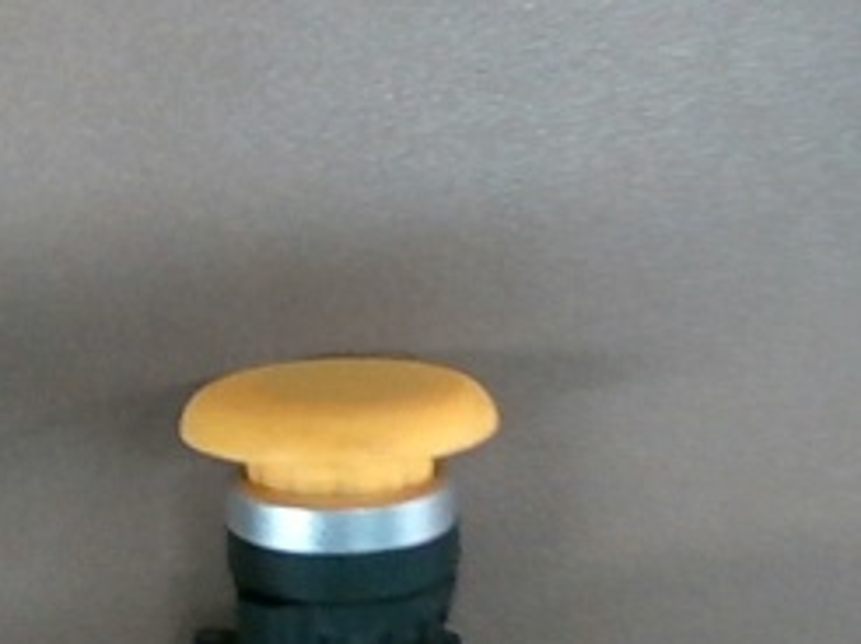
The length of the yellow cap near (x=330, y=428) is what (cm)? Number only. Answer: 3.8
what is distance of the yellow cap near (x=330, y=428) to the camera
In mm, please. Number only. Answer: 162
